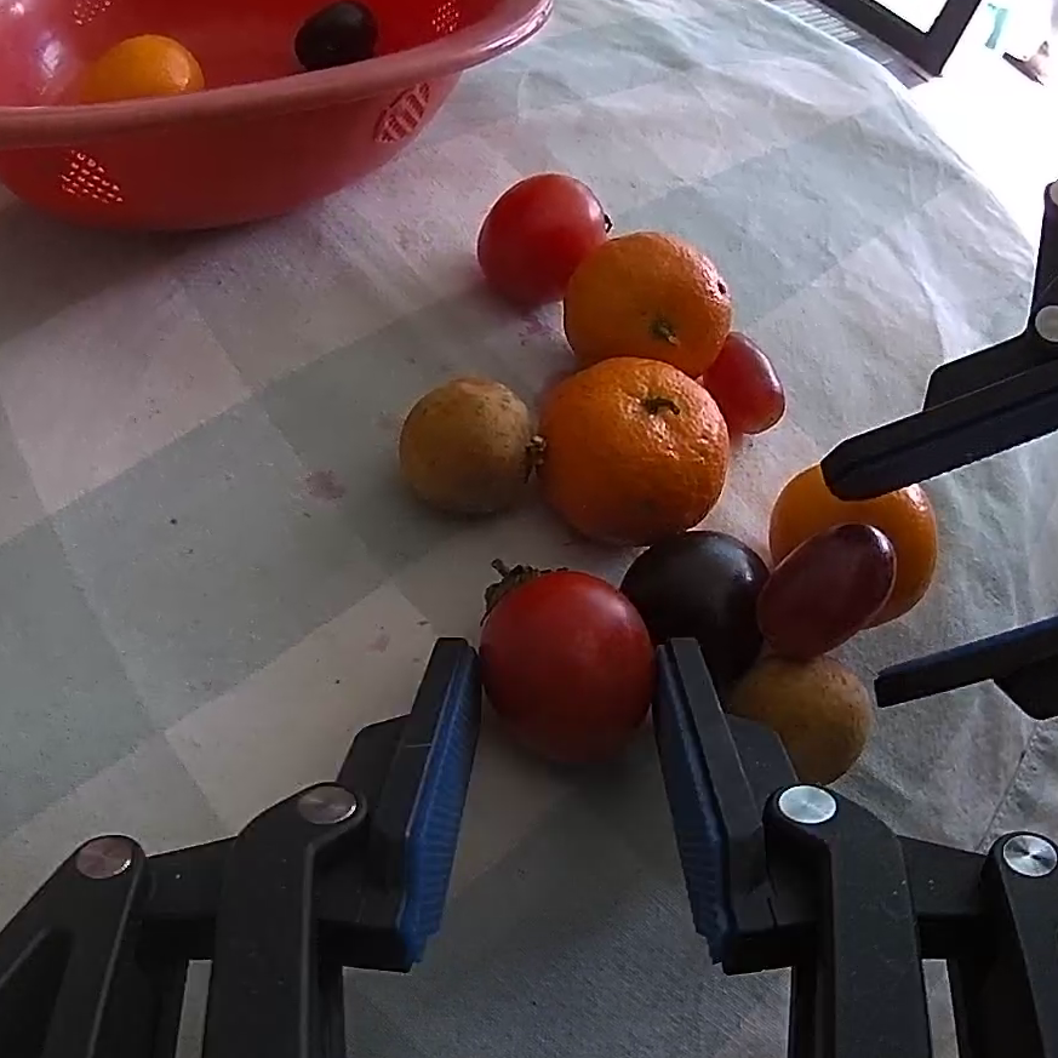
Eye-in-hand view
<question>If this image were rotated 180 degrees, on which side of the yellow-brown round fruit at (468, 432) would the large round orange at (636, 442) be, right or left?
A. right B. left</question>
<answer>B</answer>
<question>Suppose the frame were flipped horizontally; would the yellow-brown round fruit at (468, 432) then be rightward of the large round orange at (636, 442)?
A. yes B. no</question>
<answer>A</answer>
